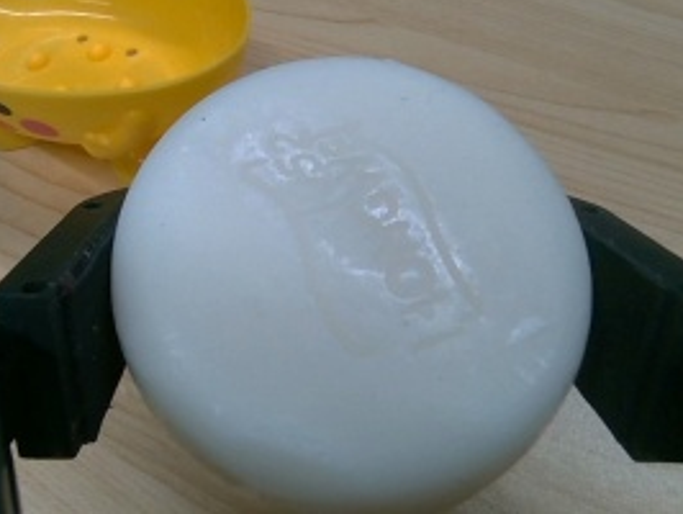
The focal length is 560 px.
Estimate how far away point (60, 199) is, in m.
0.187
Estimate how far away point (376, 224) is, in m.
0.062
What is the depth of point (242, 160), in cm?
6.8
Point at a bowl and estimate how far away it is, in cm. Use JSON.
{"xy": [57, 19], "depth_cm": 19.2}
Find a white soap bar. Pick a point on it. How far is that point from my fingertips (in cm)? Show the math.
Where the fingertips would meet: pixel (330, 238), depth ≈ 11.2 cm
White soap bar: pixel (353, 271), depth ≈ 6.1 cm
Forward = object depth - fingertip depth = 6.1 - 11.2 = -5.1 cm
Right of the fingertips ≈ -0.2 cm
Down from the fingertips ≈ 0.1 cm
Straight-line distance = √(forward² + right² + down²) = √((-5.1)² + (-0.2)² + 0.1²) = 5.1 cm
